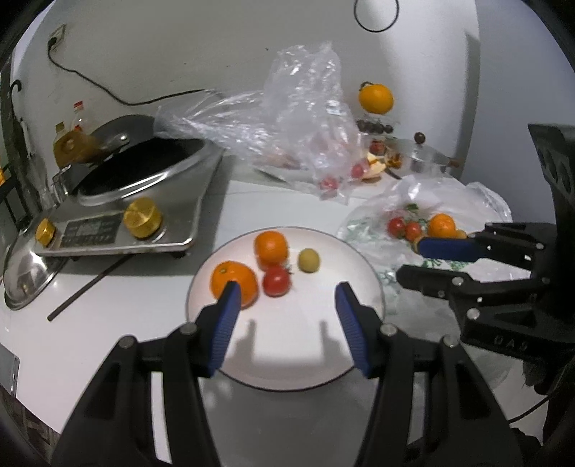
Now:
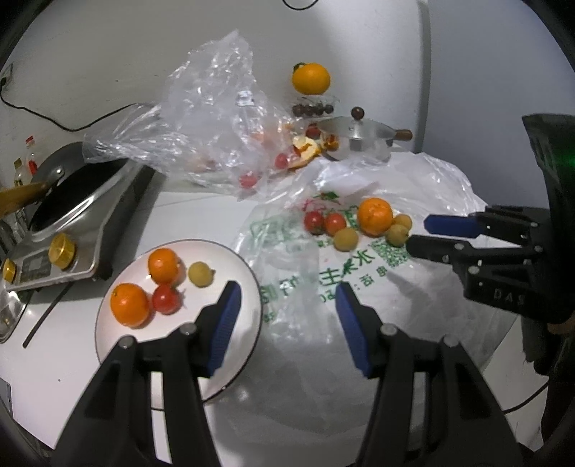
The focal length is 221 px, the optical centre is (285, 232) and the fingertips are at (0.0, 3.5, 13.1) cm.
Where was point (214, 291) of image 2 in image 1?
[320, 278]
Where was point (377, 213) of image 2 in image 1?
[446, 226]
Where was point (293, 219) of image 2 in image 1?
[377, 223]
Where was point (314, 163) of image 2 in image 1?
[409, 178]
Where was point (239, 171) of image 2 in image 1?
[322, 173]
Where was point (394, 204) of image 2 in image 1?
[456, 221]
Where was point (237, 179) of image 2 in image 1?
[319, 180]
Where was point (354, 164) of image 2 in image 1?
[432, 184]
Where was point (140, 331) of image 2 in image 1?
[244, 311]
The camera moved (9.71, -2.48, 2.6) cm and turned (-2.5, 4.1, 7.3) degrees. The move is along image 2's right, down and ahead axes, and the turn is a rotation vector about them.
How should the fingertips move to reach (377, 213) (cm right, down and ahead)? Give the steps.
Same point in image 1: (446, 226)
Lens distortion: too large to triangulate
Depth by eye ≈ 23.5 cm
Right of the camera ≈ 10.5 cm
Down from the camera ≈ -2.1 cm
From the fingertips = (right, down, depth) - fingertips = (10.5, -2.1, 23.5) - (0.0, 3.5, 13.1) = (10.5, -5.6, 10.4) cm
Would closing now pinch that exact spot? no
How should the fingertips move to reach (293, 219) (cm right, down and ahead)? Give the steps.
Same point in image 1: (377, 223)
Lens distortion: too large to triangulate
Depth by eye ≈ 26.9 cm
Right of the camera = (x - centre x) · depth / focal length = (293 - 285) · 26.9 / 221 = 1.0 cm
Down from the camera = (y - centre y) · depth / focal length = (219 - 232) · 26.9 / 221 = -1.6 cm
From the fingertips = (right, down, depth) - fingertips = (1.0, -1.6, 26.9) - (0.0, 3.5, 13.1) = (1.0, -5.1, 13.8) cm
Would closing now pinch that exact spot? no
